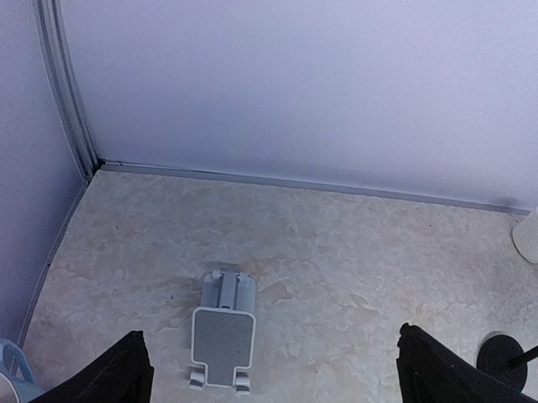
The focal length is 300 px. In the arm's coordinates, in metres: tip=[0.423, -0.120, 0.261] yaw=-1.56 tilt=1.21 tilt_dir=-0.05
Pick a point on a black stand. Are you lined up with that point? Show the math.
Black stand: pixel (503, 360)
Going straight down, the gripper lands at: (239, 401)
Offset right in the image ≈ 0.383 m
Offset up in the image ≈ 0.001 m
Image right, in the arm's axes = (cos(yaw), sin(yaw)) = (cos(-1.56), sin(-1.56)) = (0.011, -1.000)
Image up, in the arm's axes = (-sin(yaw), cos(yaw)) = (1.000, 0.011)
Move = offset right * image right + offset up * image up = 0.383 * (0.011, -1.000) + 0.001 * (1.000, 0.011) = (0.005, -0.383) m
Target = tip + move = (0.423, -0.120) + (0.005, -0.383) = (0.428, -0.503) m
Length of the move = sqrt(0.005^2 + (-0.383)^2) = 0.383 m
Lined up (within 0.02 m)? 0.383 >= 0.02, so no
